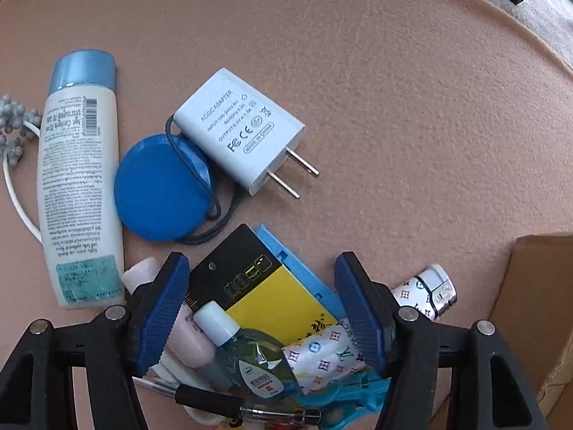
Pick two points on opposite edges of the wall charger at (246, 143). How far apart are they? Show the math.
Actual span: about 3.5 cm
Opposite edges: (224, 169), (280, 106)
Span in pixels = sqrt((280 - 224)^2 + (169 - 106)^2) = 84 px
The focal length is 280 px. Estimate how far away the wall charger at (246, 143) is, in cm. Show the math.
Depth = focal length * actual span / span in pixels = 280 * 3.5 / 84 = 11.7 cm
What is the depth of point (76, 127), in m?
0.122
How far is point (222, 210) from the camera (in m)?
0.130
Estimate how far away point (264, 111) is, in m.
0.113
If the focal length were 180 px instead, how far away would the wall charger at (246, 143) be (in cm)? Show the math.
Depth = focal length * actual span / span in pixels = 180 * 3.5 / 84 = 7.5 cm
